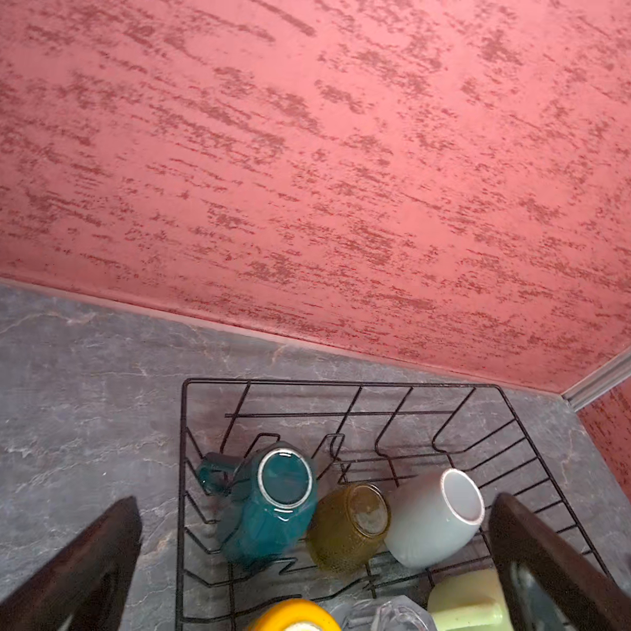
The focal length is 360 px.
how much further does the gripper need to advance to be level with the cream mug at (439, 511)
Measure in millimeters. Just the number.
170
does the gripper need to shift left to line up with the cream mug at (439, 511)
no
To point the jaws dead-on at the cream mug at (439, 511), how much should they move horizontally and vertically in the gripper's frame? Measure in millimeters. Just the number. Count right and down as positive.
[125, 238]
